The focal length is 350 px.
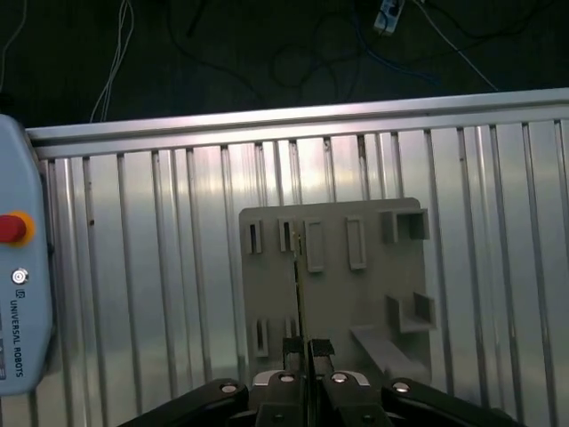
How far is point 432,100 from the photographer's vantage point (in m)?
0.412

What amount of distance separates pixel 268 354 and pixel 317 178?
0.202 m

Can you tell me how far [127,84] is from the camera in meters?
1.237

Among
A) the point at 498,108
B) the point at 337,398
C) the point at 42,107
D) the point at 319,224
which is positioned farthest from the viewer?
the point at 42,107

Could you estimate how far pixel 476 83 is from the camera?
1.272 meters

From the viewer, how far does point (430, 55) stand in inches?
49.95

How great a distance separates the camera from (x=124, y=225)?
1.322 ft

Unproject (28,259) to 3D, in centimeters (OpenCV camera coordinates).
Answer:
(-26.6, 4.2, 36.4)

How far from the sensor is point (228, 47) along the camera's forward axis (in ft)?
4.076

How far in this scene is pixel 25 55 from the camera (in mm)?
1243

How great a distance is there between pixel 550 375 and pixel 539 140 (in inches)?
10.92

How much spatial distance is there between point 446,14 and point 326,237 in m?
1.289

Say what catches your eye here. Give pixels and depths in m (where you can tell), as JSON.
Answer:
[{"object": "red button", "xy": [11, 229]}, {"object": "teach pendant", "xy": [16, 294], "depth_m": 0.362}, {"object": "grey fixture plate", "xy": [348, 294], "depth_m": 0.396}]

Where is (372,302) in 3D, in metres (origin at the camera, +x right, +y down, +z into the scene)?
(0.100, 0.094, 0.396)

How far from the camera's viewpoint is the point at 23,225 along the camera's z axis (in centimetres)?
35.7

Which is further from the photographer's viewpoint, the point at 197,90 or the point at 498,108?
the point at 197,90

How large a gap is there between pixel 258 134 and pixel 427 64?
1.121 metres

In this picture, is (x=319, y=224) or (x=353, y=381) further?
(x=319, y=224)
